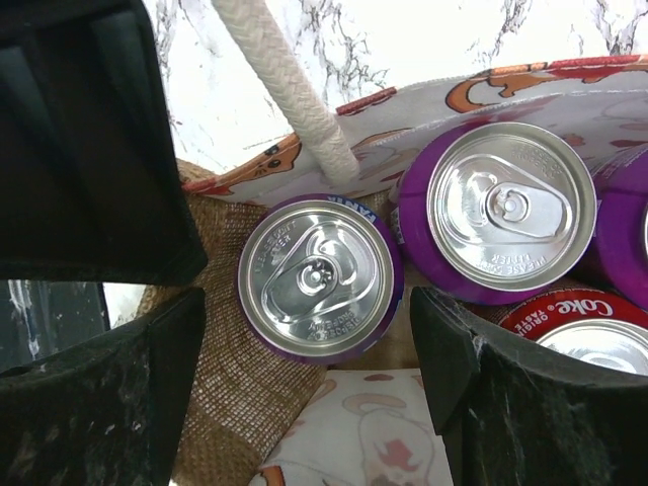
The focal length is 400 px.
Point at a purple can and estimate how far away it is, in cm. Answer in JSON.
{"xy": [322, 280], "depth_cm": 13.8}
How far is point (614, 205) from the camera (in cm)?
13.5
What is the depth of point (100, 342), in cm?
9.2
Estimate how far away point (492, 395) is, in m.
0.08
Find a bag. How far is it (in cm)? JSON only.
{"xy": [248, 395], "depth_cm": 15.8}
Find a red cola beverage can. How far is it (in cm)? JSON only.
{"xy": [590, 324], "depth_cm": 12.6}
